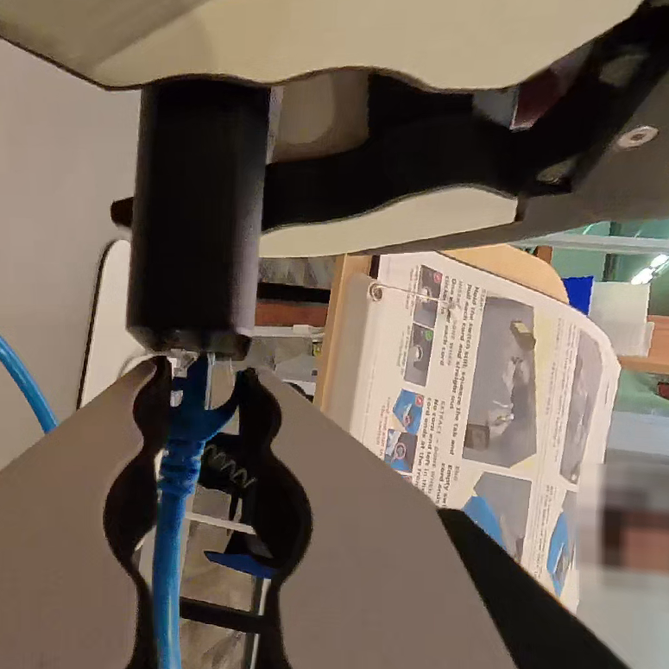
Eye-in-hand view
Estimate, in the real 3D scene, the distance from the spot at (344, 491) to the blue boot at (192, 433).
4.7 cm
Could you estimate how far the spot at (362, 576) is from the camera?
8.1 cm
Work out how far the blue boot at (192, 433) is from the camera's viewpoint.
13.3 cm
